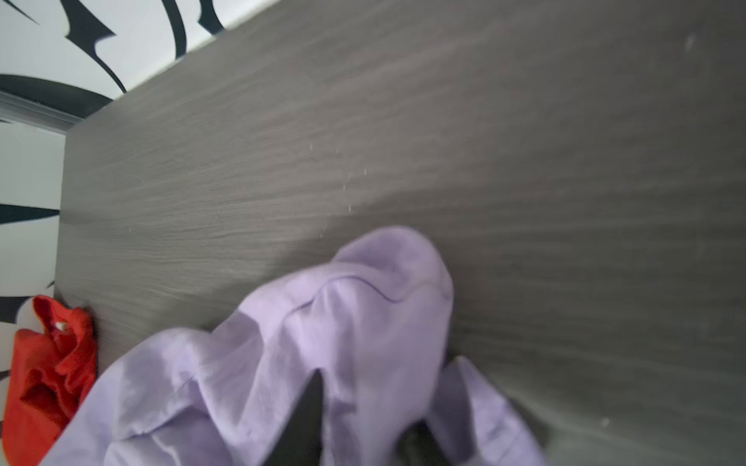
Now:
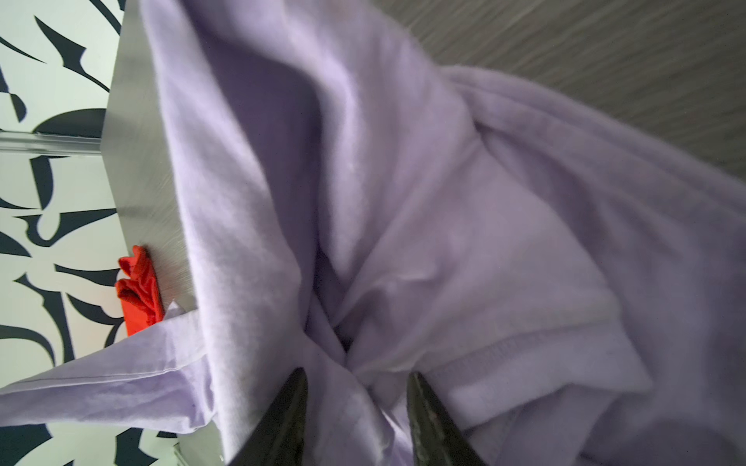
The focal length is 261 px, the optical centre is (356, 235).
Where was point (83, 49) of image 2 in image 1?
[108, 33]
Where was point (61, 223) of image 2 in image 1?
out of view
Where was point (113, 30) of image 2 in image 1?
[171, 35]
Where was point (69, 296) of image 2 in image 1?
out of view
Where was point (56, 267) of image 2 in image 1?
out of view
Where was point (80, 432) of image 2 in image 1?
out of view
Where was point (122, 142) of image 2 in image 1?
[118, 168]
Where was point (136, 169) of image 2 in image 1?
[129, 222]
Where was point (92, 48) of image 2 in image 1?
[125, 38]
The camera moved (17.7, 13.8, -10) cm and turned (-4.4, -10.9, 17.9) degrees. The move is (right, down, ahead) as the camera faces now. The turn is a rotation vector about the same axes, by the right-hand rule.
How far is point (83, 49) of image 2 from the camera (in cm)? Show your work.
Match in image 1: (108, 33)
Lens distortion: small, but non-square pixels can throw off triangulation
Estimated depth ~ 42.2 cm
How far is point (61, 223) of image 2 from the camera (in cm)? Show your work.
Match in image 1: out of view, so can't triangulate
Estimated depth ~ 59.8 cm
